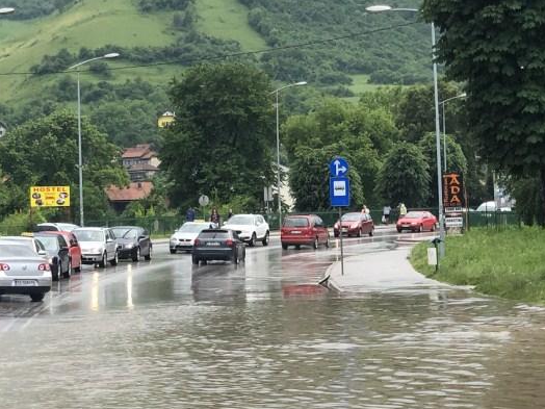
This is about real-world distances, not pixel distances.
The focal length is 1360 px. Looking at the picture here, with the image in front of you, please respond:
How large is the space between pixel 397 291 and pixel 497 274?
2729 millimetres

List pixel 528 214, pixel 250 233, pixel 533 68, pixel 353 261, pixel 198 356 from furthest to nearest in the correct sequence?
pixel 250 233, pixel 528 214, pixel 353 261, pixel 533 68, pixel 198 356

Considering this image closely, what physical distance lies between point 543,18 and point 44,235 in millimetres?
20830

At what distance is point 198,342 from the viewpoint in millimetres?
20768

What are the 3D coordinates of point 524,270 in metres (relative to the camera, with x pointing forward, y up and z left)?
(34.83, -1.66, -6.37)

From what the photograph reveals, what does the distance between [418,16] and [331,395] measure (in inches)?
790

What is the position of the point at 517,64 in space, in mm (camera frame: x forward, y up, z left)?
(31062, 3170, -5519)

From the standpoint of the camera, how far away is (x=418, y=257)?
47187mm

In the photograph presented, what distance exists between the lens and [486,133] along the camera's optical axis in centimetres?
3183

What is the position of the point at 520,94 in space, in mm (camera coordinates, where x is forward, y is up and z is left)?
(30624, 2453, -5510)

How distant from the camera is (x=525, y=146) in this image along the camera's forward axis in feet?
102

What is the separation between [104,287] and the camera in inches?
1491

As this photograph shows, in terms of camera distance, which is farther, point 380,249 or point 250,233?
point 250,233

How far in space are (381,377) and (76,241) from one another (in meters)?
35.9

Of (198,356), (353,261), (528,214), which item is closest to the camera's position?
(198,356)

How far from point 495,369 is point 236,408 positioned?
13.8 feet

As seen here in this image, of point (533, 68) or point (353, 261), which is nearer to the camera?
point (533, 68)

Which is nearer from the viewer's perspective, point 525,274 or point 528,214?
point 525,274

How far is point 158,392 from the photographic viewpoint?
1492 centimetres

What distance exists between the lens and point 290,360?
1804cm

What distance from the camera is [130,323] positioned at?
2478cm

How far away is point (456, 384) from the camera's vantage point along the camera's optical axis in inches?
600

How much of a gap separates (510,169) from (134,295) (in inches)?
379
